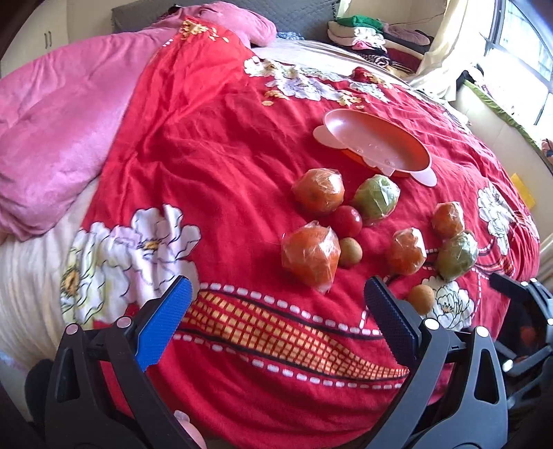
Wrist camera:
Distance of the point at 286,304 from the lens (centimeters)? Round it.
13 centimeters

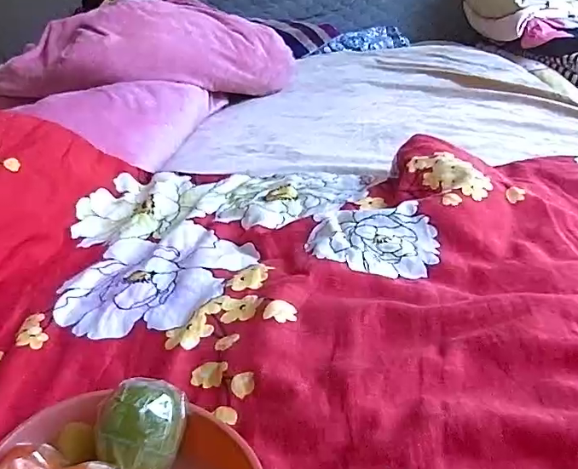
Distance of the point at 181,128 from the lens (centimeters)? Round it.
80 centimeters

